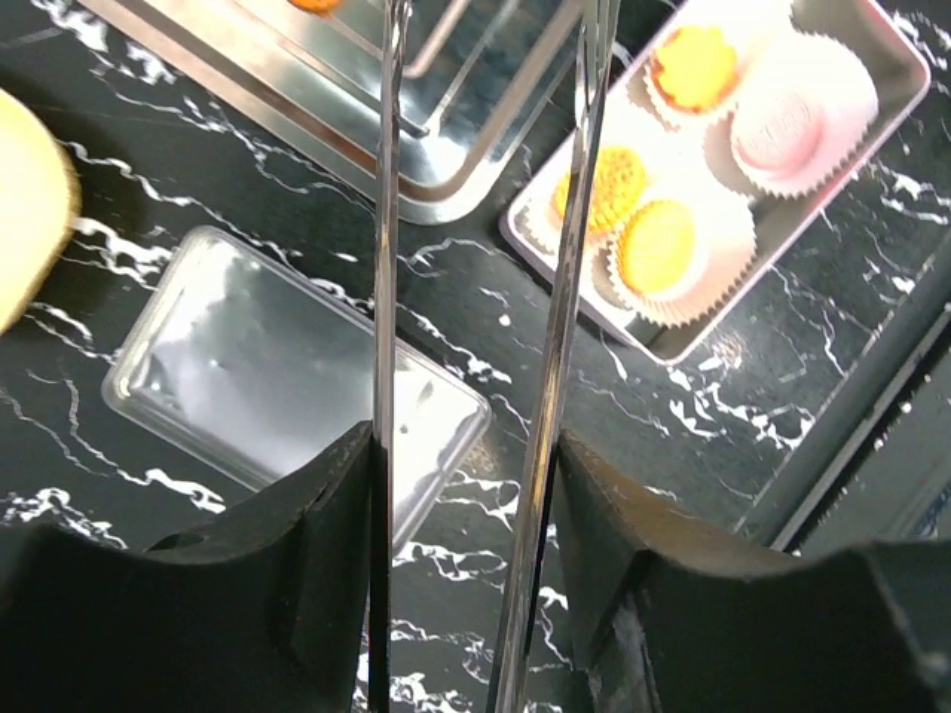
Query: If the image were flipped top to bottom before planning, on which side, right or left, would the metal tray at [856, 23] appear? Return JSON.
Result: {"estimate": "right"}
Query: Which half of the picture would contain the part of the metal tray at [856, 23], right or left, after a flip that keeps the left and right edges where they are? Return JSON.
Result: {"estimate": "right"}
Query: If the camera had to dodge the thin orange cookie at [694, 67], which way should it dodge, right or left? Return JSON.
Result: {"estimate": "left"}
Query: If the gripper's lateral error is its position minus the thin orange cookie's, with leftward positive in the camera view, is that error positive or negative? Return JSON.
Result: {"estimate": "positive"}
